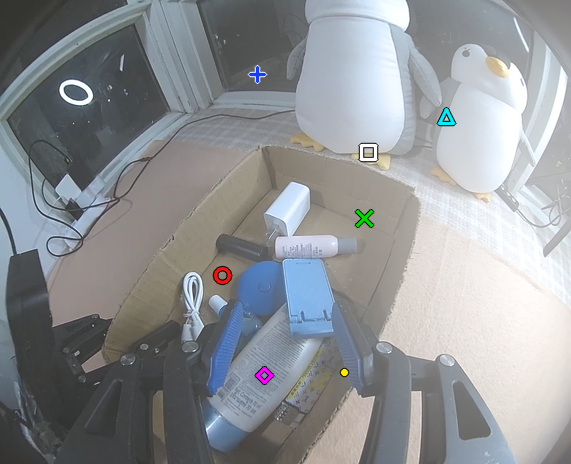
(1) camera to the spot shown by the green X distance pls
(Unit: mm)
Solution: 211 millimetres
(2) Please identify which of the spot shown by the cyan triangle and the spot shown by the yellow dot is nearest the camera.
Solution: The spot shown by the yellow dot
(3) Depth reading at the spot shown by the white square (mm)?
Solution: 264 millimetres
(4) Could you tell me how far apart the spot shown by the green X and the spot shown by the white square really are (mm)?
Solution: 117 millimetres
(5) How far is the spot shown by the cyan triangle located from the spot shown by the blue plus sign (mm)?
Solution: 400 millimetres
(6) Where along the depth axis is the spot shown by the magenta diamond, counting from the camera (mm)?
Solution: 131 millimetres
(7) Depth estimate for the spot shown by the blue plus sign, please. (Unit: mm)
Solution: 379 millimetres
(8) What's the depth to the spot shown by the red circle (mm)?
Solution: 211 millimetres
